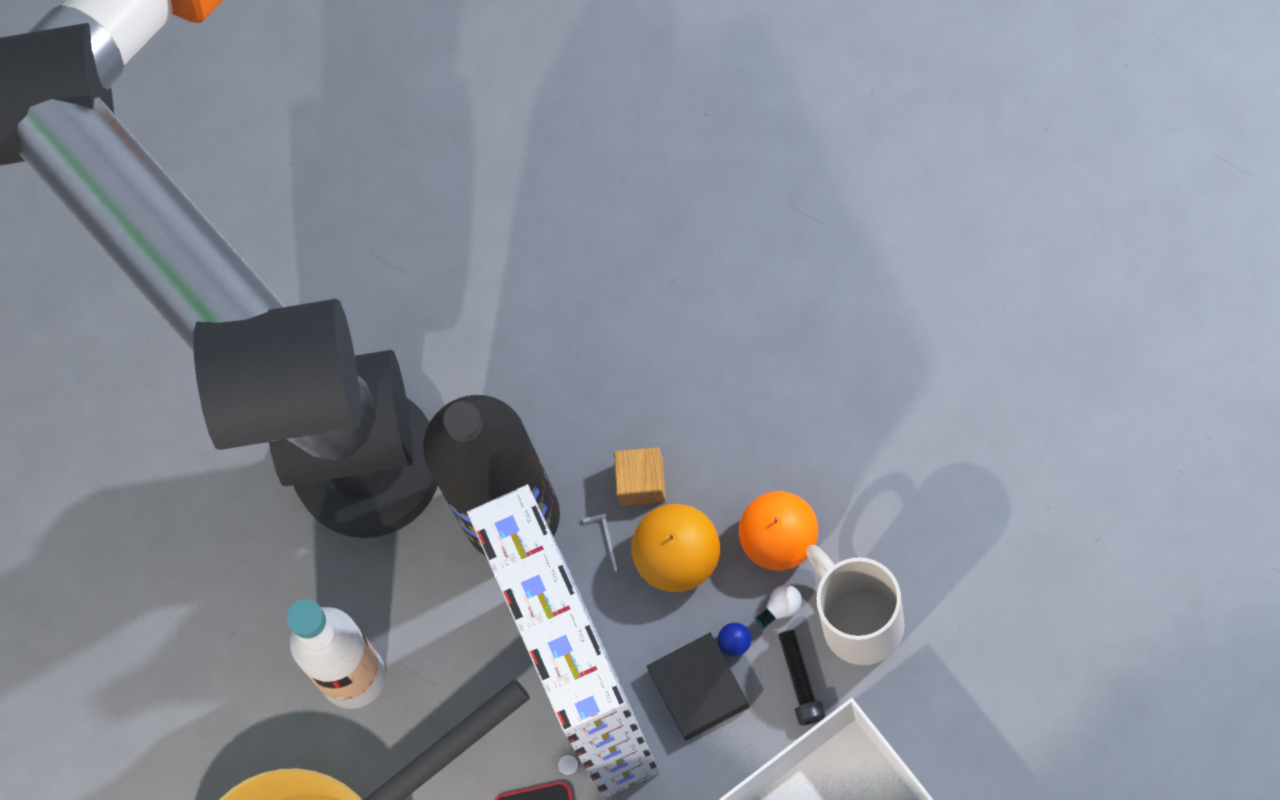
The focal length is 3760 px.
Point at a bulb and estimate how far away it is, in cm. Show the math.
Pixel: (780, 605)
Endpoints: (761, 626), (796, 590)
Size in the image = √((796 - 761)² + (626 - 590)²) = 50 px
True size ≈ 4.4 cm
Distance from the camera = focal length × true size / size in the image = 3760 × 4.4 / 50 = 330.9 cm
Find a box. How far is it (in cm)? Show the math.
Pixel: (563, 641)
Endpoints: (531, 656), (594, 628)
Size in the image = √((594 - 531)² + (656 - 628)²) = 69 px
True size ≈ 5.6 cm
Distance from the camera = focal length × true size / size in the image = 3760 × 5.6 / 69 = 305.2 cm
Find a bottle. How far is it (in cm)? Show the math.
Pixel: (335, 654)
Endpoints: (306, 673), (360, 630)
Size in the image = √((360 - 306)² + (673 - 630)²) = 69 px
True size ≈ 5.8 cm
Distance from the camera = focal length × true size / size in the image = 3760 × 5.8 / 69 = 316.1 cm
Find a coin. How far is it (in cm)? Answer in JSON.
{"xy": [568, 765], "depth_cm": 330.6}
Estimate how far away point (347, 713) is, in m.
3.341
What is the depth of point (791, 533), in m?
3.284
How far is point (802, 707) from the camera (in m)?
3.278
